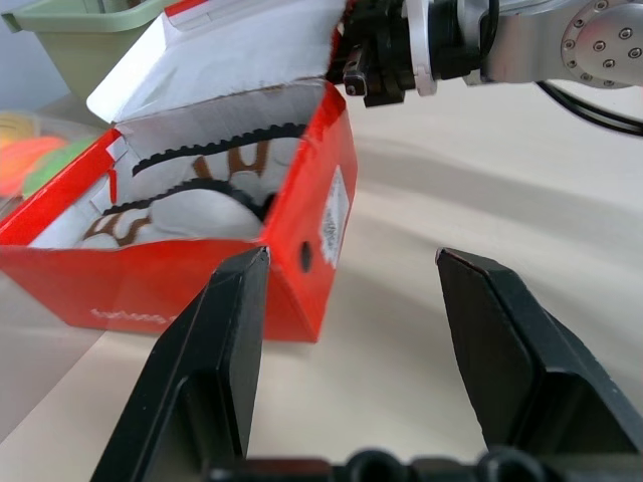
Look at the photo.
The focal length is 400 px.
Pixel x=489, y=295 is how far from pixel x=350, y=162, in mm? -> ~257mm
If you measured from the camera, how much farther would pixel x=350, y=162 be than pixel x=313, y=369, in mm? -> ~74mm
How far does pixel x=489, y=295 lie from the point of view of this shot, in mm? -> ~72mm
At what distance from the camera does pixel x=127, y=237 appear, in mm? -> ~253mm
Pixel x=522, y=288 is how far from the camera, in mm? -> ~73mm
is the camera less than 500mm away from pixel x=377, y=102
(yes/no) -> yes
